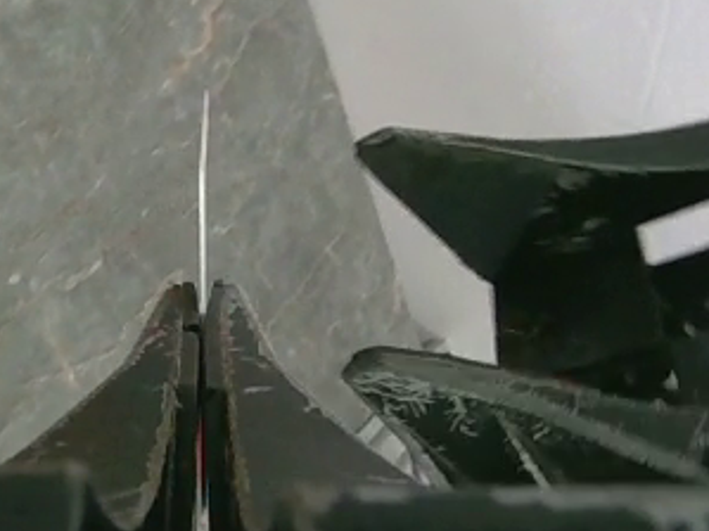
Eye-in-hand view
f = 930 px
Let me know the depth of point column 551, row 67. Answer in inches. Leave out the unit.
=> 29.9
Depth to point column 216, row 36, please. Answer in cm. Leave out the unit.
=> 61.4
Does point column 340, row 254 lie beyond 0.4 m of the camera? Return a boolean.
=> true
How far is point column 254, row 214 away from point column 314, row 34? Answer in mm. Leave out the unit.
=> 220
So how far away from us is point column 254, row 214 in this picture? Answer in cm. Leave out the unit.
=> 60.8
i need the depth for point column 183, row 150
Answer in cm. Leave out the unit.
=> 54.9
